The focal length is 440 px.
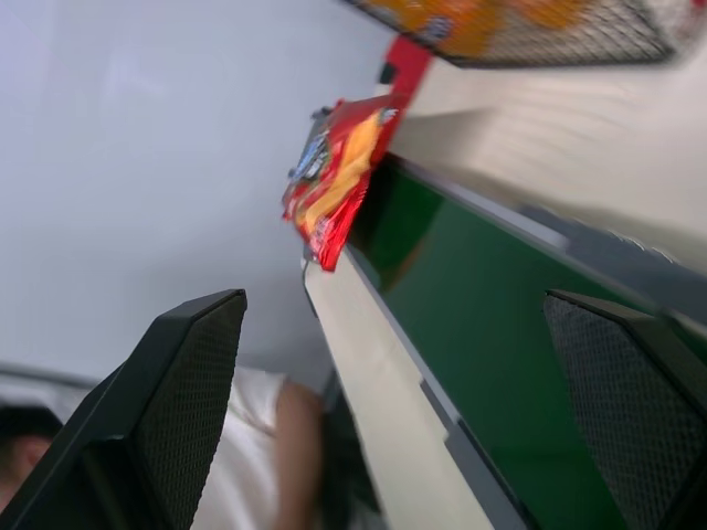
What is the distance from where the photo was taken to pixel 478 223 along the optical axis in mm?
218

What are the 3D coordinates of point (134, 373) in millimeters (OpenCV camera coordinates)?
(-33, 16, 65)

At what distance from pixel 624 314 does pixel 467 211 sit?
0.16 metres

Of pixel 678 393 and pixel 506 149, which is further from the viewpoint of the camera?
pixel 506 149

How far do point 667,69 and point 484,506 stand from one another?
24.9 centimetres

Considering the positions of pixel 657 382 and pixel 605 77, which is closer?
pixel 657 382

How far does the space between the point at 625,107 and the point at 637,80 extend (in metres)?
0.02

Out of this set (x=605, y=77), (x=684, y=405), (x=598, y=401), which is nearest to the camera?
(x=684, y=405)

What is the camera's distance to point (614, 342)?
0.08m

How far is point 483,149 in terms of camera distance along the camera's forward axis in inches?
14.97

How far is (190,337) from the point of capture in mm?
73

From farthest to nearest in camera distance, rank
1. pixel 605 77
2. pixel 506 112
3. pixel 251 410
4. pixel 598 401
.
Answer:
pixel 251 410, pixel 506 112, pixel 605 77, pixel 598 401

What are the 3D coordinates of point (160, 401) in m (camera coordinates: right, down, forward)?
(-0.028, 0.019, 0.062)

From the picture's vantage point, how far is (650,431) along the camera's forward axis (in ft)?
0.22

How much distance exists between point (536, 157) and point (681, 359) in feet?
0.92

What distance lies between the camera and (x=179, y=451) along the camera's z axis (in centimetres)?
6.6

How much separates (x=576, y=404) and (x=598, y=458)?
1.2cm

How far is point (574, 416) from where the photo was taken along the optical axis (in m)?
0.09

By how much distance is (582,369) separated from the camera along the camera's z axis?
0.287ft

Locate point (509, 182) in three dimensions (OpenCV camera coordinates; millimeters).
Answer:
(120, -65, 336)

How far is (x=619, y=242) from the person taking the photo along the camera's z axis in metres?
0.14

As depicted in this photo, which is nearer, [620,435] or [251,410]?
[620,435]
